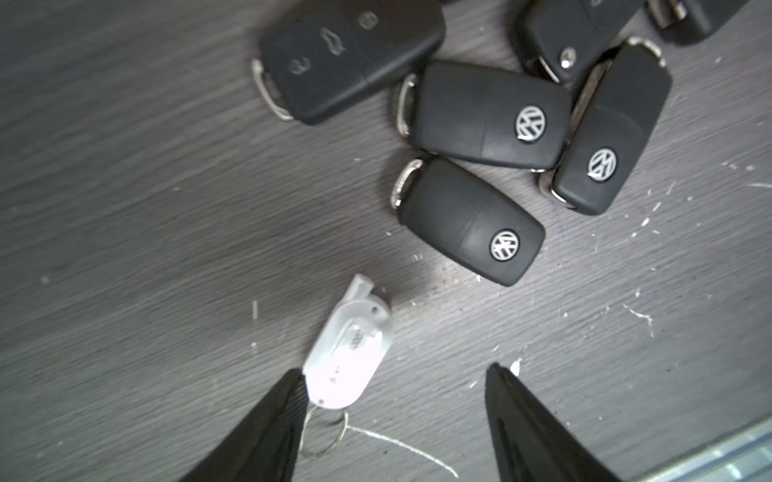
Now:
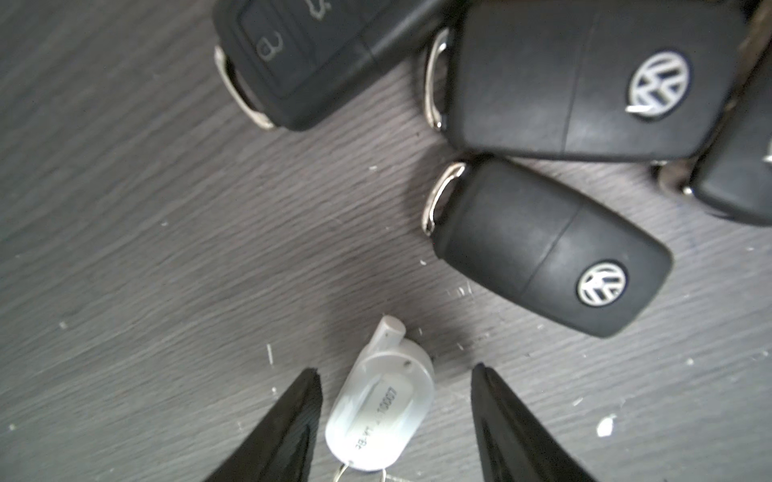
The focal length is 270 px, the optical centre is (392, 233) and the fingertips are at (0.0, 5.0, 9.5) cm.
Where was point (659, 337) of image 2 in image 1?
[546, 296]
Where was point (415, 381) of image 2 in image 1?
[378, 326]
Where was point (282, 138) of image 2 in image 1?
[290, 130]
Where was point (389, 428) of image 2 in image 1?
[355, 367]
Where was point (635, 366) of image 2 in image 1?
[532, 318]
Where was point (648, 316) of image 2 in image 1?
[538, 280]
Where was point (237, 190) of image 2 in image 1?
[247, 166]
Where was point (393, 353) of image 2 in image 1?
[363, 301]
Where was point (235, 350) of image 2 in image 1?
[223, 306]
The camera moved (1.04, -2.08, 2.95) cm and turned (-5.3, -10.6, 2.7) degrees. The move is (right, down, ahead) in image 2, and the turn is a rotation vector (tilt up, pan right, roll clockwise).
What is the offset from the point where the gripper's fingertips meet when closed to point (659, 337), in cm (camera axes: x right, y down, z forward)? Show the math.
Match in image 1: (546, 296)
Lens distortion: small
With the camera's turn undone = (546, 296) rotated by (5.3, 10.6, -2.7) degrees = (620, 267)
Shift in y = 267 − 337 = -70 px
Pixels from centre = 267 − 233 = 34 px
Depth = (focal length × move down − pixels from centre × move ahead) ÷ shift = (270 × (-2.08) − 34 × 2.95) ÷ (-70) = (-561.6 − 100.3) ÷ (-70) = -661.9 ÷ (-70) = 9.5 cm
Right of the camera ≈ 9.4 cm
Down from the camera ≈ 3.4 cm
From the fingertips = (right, down, depth) − fingertips = (9.4, 3.4, 9.5) − (0.0, 5.0, 9.5) = (9.4, -1.6, 0.0) cm
If I closed now, would that point be between the fingertips? no
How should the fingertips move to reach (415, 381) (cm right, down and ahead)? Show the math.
Match in image 1: (378, 326)
Lens distortion: small
With the camera's turn undone = (378, 326) rotated by (5.3, 10.6, -2.7) degrees = (432, 299)
Shift in y = 299 − 381 = -82 px
Pixels from centre = 299 − 233 = 66 px
Depth = (focal length × move down − pixels from centre × move ahead) ÷ shift = (270 × (-2.08) − 66 × 2.95) ÷ (-82) = (-561.6 − 194.7) ÷ (-82) = -756.3 ÷ (-82) = 9.2 cm
Right of the camera ≈ 0.8 cm
Down from the camera ≈ 4.8 cm
From the fingertips = (right, down, depth) − fingertips = (0.8, 4.8, 9.2) − (0.0, 5.0, 9.5) = (0.8, -0.2, -0.3) cm
If I closed now, would that point be between the fingertips? yes
